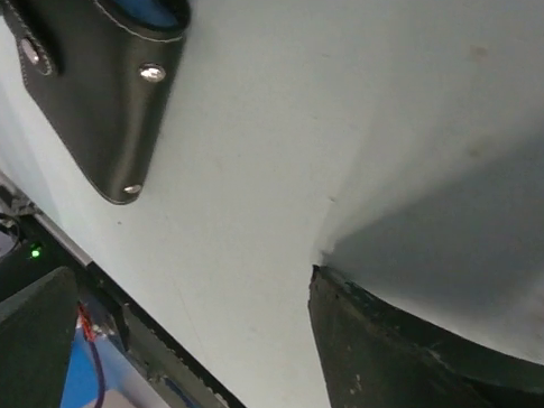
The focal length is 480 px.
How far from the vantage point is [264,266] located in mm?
174

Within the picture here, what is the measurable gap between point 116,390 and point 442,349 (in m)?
0.573

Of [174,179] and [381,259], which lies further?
[174,179]

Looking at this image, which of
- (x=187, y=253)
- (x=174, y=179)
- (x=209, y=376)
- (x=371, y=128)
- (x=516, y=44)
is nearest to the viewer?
(x=516, y=44)

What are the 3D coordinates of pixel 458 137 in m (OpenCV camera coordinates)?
(0.035, -0.012, 0.098)

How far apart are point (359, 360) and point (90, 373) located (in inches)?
25.07

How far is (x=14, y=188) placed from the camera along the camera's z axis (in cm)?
41.1

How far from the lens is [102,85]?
0.148 metres

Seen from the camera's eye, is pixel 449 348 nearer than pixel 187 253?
Yes

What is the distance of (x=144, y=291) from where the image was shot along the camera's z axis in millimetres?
292

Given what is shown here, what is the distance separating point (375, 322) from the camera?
10.2 centimetres

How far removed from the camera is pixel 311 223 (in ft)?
0.467

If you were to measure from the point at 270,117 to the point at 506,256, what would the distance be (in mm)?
63

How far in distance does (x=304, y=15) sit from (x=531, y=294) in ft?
0.242

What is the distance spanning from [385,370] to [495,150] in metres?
0.045

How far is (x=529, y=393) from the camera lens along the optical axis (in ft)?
0.187

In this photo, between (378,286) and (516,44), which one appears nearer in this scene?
(516,44)

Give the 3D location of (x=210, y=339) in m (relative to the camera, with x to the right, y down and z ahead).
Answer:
(-0.033, 0.072, 0.254)

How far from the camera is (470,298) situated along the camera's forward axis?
117 mm

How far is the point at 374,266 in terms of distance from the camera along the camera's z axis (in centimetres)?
13.4

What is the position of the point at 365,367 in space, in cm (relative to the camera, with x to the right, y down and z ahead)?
(1.9, 3.5, 10.6)

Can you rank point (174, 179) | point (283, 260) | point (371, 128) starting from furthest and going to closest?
point (174, 179)
point (283, 260)
point (371, 128)

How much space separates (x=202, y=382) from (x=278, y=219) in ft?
0.637
